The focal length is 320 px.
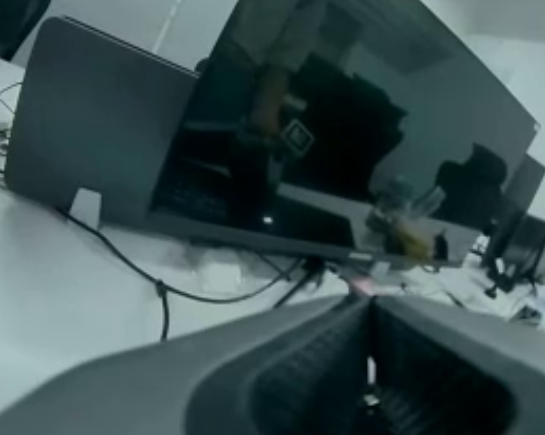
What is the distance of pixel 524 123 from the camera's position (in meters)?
0.462

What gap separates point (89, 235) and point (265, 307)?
262 millimetres

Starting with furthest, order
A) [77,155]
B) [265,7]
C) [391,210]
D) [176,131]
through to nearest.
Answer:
[391,210], [77,155], [176,131], [265,7]

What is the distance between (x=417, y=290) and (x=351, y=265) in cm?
17.9

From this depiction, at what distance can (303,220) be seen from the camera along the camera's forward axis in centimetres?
41.8

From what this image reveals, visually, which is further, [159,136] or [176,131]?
[159,136]

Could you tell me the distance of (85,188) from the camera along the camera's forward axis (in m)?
0.440

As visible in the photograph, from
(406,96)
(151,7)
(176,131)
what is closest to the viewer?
(176,131)

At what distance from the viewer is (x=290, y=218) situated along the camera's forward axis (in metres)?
0.410

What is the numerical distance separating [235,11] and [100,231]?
36.2 cm

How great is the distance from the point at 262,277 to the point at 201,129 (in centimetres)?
29.2

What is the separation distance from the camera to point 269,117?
1.072 feet

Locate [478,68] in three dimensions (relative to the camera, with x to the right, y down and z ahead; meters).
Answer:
(0.297, -0.213, 0.362)

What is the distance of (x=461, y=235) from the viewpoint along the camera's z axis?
575mm

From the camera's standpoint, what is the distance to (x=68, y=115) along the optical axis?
1.238 feet

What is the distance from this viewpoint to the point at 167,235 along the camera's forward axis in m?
0.527

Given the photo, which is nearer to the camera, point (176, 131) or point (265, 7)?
point (265, 7)

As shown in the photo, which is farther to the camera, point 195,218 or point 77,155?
point 77,155

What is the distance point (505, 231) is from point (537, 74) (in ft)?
8.271

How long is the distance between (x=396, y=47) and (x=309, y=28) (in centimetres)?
11.5

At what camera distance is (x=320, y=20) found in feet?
0.911

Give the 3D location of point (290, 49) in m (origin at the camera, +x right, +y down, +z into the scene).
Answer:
(0.012, -0.166, 0.290)

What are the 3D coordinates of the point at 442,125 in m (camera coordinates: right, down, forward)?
(0.245, -0.129, 0.402)
